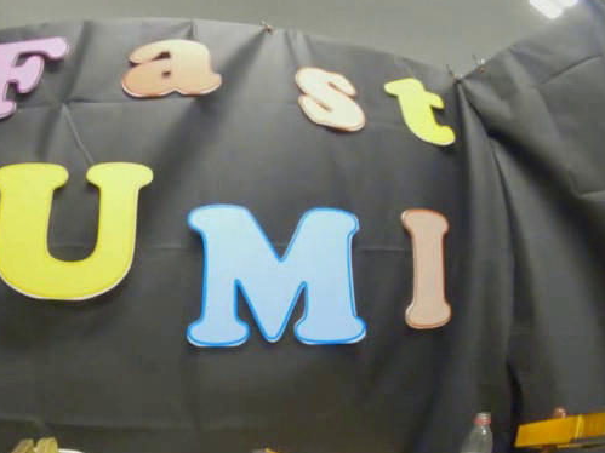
### Please report the distance between the lens and the point at (353, 233).
899 mm.

### Please report the distance between the lens and the point at (298, 185).
902 mm.

### Please report the distance between the lens and the point at (160, 172).
806 mm.

### Please report the distance between the lens and the point at (350, 338).
809 mm.

### Please report the distance between the lens and the point at (83, 132).
771 mm.

### Please report the distance between the lens and the point at (331, 293).
823 mm.

### What is the depth value of the point at (277, 359)?
757 mm.

